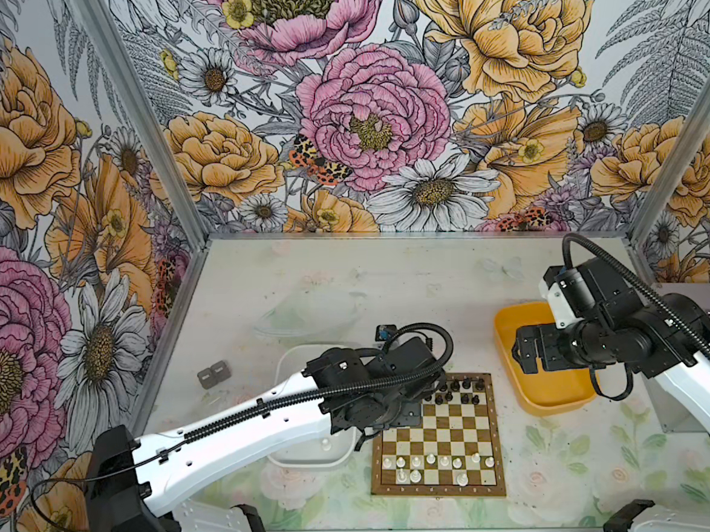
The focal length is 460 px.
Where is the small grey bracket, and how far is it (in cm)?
(219, 371), 96.2 cm
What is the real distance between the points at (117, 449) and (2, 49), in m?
0.625
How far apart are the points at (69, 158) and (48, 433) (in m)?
0.459
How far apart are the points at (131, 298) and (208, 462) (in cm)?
68.6
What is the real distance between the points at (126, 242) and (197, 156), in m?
0.272
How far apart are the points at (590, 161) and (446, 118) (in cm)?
37.8
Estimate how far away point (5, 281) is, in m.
0.661
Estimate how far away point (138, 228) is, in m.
1.007
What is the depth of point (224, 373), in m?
0.968
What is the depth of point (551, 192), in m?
1.193
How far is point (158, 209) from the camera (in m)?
1.093
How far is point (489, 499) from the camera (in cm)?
81.0
